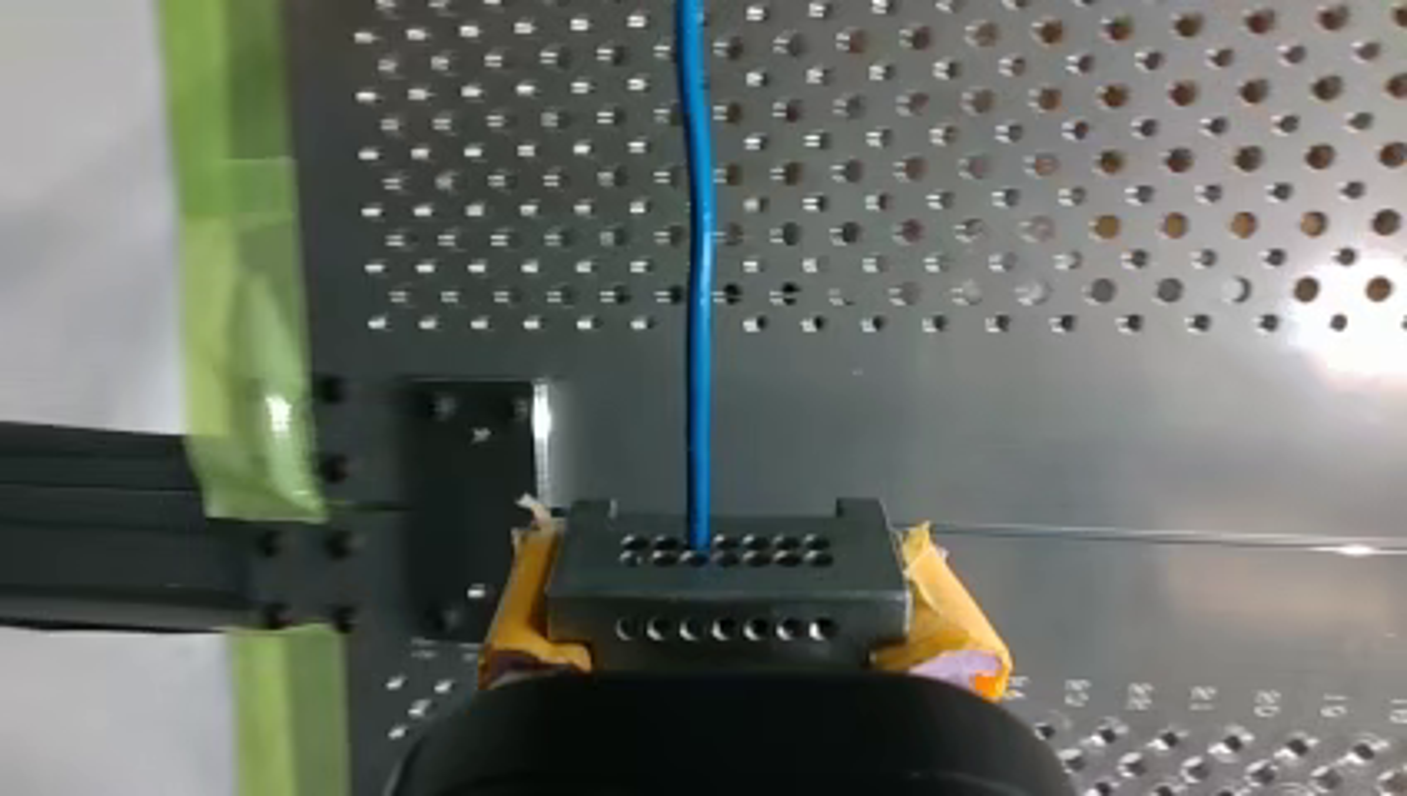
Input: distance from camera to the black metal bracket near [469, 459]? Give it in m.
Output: From where the picture was taken, the black metal bracket near [469, 459] is about 0.367 meters away.
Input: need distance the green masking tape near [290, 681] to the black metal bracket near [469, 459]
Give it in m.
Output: The real-world distance between the green masking tape near [290, 681] and the black metal bracket near [469, 459] is approximately 0.124 meters.
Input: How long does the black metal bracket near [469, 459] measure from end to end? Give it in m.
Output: The overall length of the black metal bracket near [469, 459] works out to 0.096 meters.
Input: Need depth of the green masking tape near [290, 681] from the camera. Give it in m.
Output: From where the picture was taken, the green masking tape near [290, 681] is about 0.400 meters away.
